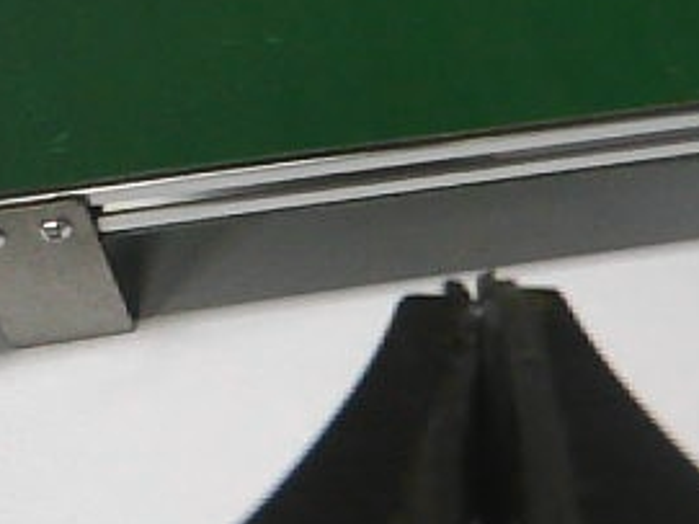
The spot at 125,440 — depth? -> approx. 357 mm
distance from the spot at 408,145 to the spot at 277,55? -> approx. 45 mm
Tell me the distance from the camera to the spot at 408,145. -> approx. 316 mm
